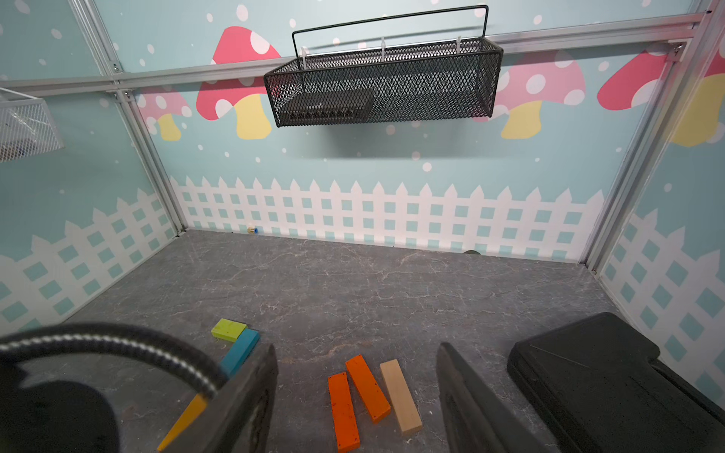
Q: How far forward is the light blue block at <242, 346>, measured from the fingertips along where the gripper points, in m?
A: about 0.25 m
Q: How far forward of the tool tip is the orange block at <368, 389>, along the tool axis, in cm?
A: about 17 cm
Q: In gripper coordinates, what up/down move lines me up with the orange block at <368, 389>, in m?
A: down: 0.29 m
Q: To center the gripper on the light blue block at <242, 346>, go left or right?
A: left
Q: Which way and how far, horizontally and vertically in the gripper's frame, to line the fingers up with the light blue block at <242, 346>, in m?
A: left: 0.20 m / down: 0.30 m
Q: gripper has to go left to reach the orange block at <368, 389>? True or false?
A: false
